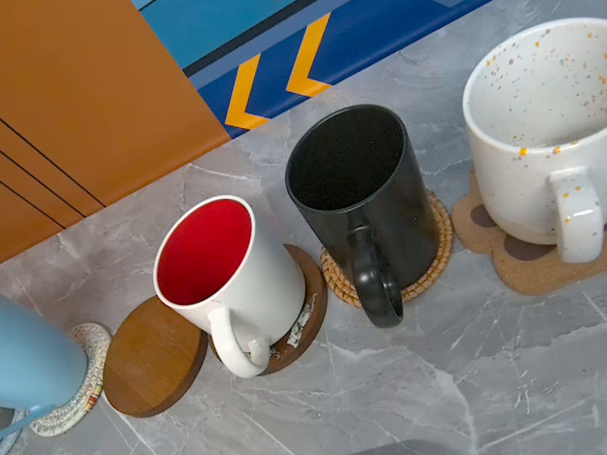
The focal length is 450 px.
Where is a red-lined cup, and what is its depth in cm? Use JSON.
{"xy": [210, 262], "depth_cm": 34.4}
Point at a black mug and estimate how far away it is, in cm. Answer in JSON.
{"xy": [355, 182], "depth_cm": 32.6}
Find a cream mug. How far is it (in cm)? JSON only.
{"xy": [558, 94], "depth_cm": 28.1}
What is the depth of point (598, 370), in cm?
25.5
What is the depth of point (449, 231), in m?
0.333
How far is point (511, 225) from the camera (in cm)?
27.6
